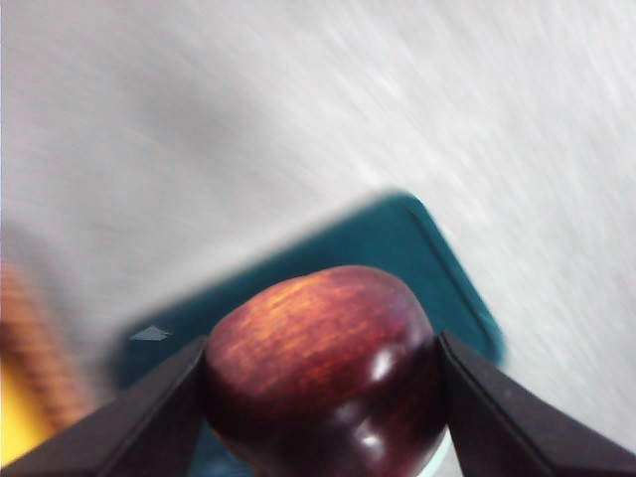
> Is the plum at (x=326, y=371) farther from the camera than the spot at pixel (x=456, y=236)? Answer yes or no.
No
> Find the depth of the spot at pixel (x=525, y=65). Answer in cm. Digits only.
44
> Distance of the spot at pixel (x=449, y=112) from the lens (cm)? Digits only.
42
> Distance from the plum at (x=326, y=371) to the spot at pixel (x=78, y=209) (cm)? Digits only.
31
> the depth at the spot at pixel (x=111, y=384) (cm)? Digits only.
31
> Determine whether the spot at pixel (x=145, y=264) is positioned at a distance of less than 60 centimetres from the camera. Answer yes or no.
Yes
